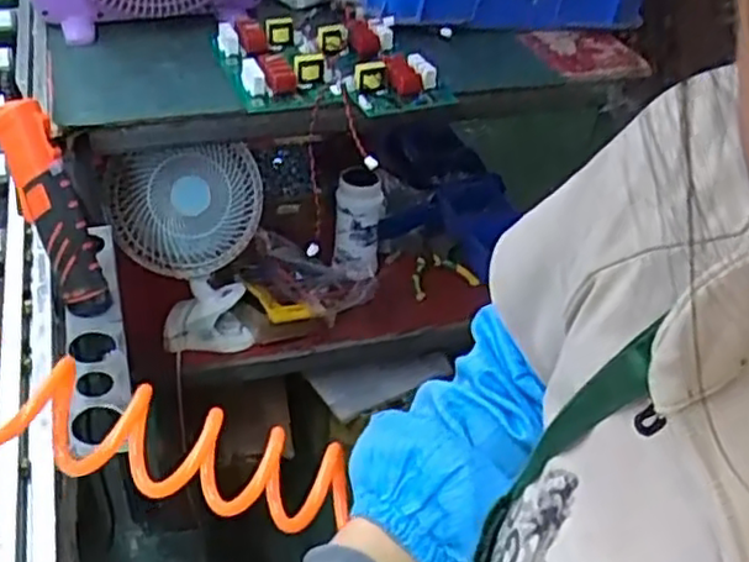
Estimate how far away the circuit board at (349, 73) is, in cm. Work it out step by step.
Opposite edges: (219, 61), (437, 73)
Real span ~ 27.5 cm
Span in the image = sqrt((437 - 219)**2 + (73 - 61)**2) = 218 px
Focal length ~ 790 px
Distance from the camera = focal length * real span / span in the image = 790 * 27.5 / 218 = 99.7 cm
